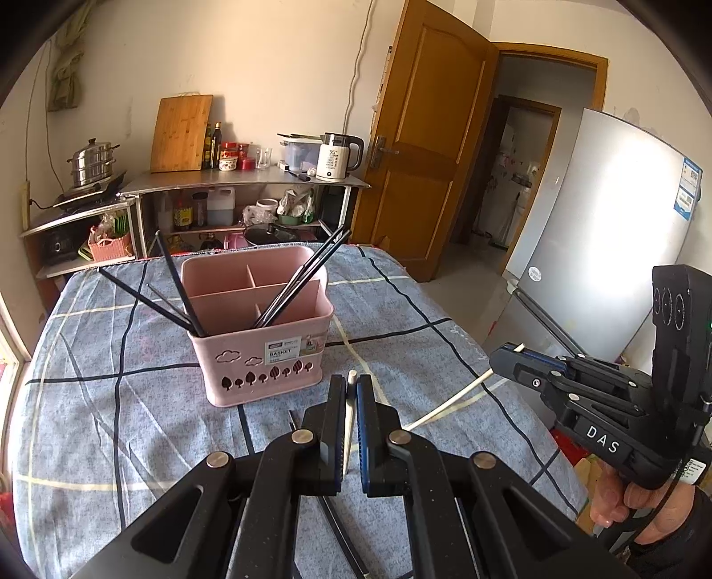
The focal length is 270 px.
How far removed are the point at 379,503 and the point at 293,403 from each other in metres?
0.149

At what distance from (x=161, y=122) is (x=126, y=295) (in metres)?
1.255

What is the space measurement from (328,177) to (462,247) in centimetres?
235.1

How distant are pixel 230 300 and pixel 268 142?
57.57 inches

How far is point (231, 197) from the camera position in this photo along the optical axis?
128.9cm

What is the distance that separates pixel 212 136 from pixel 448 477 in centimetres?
162.6

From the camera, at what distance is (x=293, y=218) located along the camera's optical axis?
4.926 ft

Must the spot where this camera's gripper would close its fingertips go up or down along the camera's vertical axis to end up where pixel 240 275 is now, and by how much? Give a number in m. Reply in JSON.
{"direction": "up", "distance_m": 0.076}

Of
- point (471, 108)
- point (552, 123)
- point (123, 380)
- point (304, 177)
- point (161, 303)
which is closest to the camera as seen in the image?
point (123, 380)

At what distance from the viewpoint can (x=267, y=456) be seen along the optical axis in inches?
2.66

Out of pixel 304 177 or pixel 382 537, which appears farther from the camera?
pixel 304 177

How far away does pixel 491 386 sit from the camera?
373 mm

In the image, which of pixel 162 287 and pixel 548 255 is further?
pixel 548 255

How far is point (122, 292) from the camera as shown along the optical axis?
369mm

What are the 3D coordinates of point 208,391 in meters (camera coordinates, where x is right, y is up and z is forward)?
(-0.169, -0.092, 0.279)

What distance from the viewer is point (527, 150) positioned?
2546 millimetres

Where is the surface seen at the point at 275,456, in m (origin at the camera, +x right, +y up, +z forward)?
(-0.022, -0.041, 0.068)

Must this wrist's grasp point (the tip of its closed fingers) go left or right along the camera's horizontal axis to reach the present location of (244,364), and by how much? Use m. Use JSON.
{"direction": "left", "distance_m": 0.109}

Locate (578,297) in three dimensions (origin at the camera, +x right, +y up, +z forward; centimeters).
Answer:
(74.1, 4.9, 67.2)

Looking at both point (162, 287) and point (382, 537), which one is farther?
point (162, 287)

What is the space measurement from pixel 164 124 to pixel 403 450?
1661 millimetres

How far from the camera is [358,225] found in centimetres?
152.8

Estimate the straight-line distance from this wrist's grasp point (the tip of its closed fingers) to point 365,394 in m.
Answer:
0.028

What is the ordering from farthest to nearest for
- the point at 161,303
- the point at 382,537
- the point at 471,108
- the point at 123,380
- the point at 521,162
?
1. the point at 521,162
2. the point at 471,108
3. the point at 161,303
4. the point at 123,380
5. the point at 382,537

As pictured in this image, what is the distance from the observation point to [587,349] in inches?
25.55

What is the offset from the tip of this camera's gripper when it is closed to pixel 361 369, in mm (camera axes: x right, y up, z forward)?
(12, -41, 230)

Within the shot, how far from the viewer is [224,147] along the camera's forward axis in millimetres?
1159
